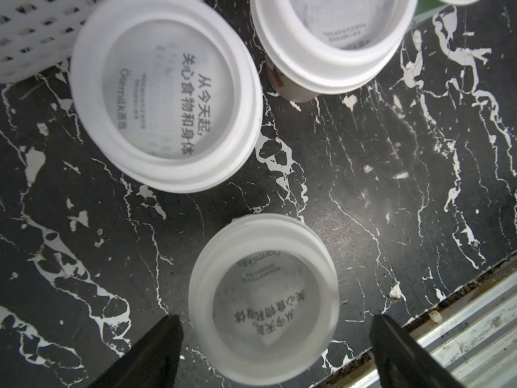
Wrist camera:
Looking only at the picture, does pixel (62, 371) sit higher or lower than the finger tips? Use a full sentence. Pixel (62, 371) is lower in the picture.
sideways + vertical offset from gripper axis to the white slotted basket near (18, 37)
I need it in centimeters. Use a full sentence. The gripper is lined up with the white slotted basket once it moves 12.0 centimeters to the left and 10.3 centimeters up.
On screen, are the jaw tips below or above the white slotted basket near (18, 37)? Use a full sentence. In the image, the jaw tips are below the white slotted basket near (18, 37).
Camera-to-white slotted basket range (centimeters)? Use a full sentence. The z-distance from the camera to the white slotted basket is 10.4 centimeters.
